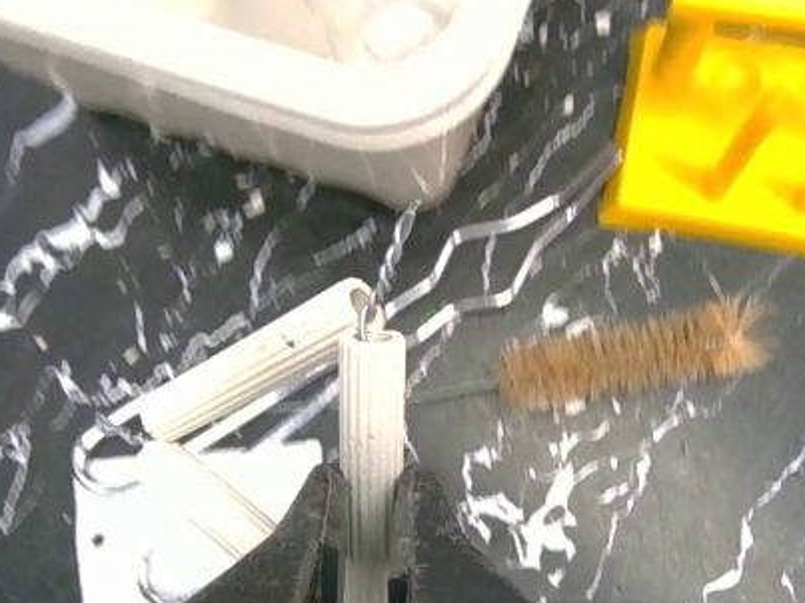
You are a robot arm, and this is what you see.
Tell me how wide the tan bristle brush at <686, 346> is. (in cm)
2.6 centimeters
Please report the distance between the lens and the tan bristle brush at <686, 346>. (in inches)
12.6 inches
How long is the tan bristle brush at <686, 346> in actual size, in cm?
9.6 centimeters
